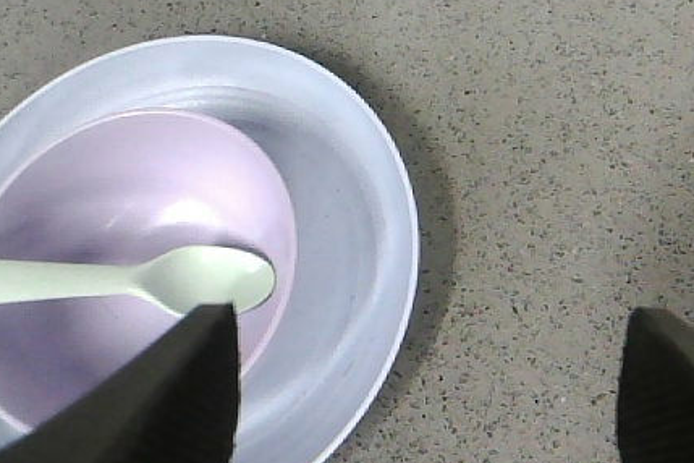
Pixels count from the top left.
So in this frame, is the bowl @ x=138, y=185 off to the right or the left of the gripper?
left
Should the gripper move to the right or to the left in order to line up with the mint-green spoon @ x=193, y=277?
left
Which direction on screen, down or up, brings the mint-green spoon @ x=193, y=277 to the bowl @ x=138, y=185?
up
